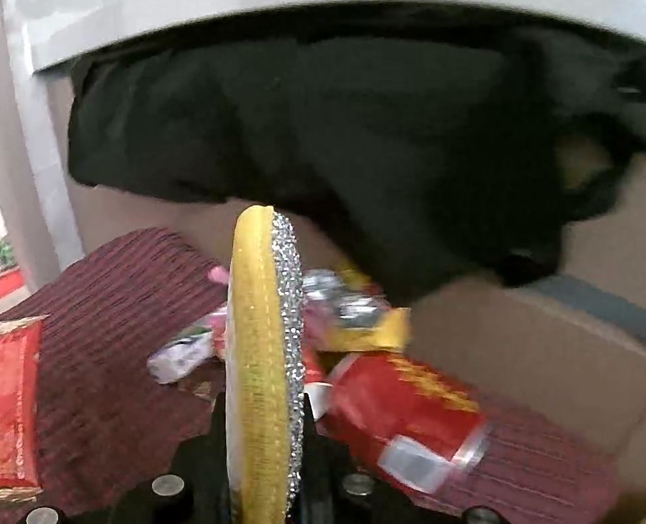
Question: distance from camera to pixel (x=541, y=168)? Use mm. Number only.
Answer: 178

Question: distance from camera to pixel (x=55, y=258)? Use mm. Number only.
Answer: 713

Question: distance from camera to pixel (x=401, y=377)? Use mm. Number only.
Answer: 261

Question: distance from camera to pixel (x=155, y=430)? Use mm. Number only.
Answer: 267

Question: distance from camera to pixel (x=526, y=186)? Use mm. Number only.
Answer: 193

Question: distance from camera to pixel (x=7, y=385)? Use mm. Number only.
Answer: 118

